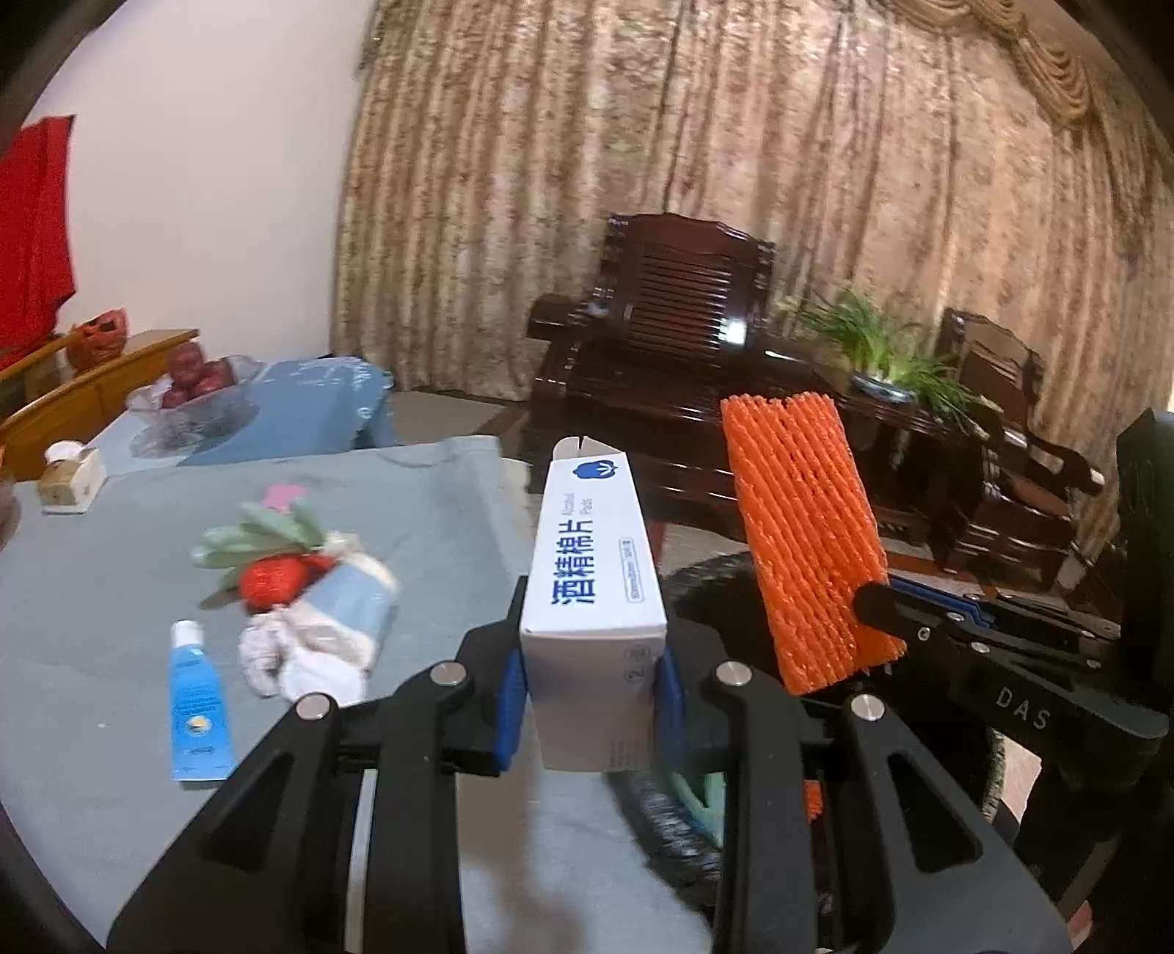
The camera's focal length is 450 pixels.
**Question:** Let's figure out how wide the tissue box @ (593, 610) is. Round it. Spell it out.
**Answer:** three centimetres

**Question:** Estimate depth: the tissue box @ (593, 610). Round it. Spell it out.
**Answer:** nine centimetres

